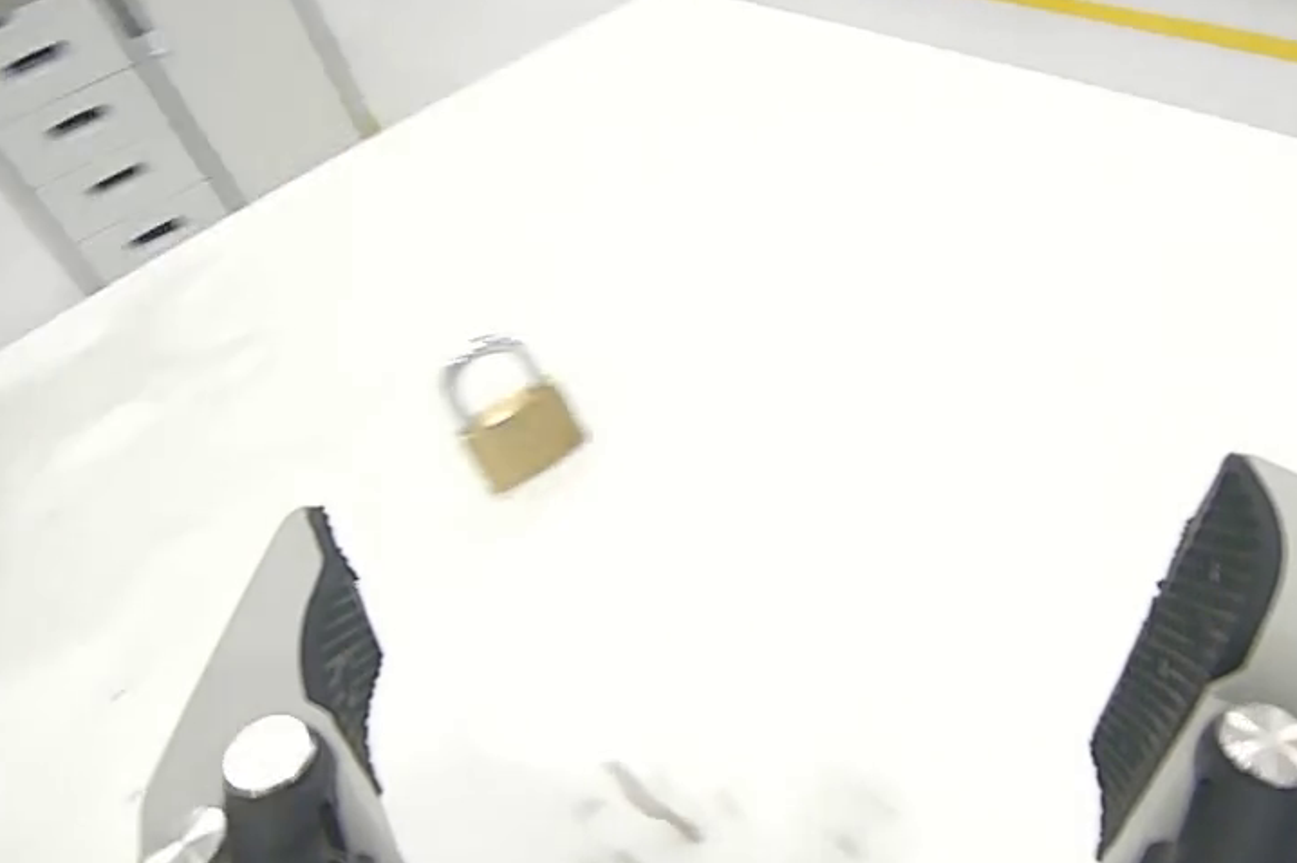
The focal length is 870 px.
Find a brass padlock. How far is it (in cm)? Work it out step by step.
Location: (526, 432)
Endpoints: (461, 434), (550, 383)
Size in the image = √((550 - 461)² + (434 - 383)²) = 103 px
Physical size ≈ 3.9 cm
Depth = focal length · physical size / size in the image = 870 · 3.9 / 103 = 32.9 cm
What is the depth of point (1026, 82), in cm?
45.3
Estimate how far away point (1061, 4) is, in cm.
211.6
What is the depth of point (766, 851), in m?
0.22
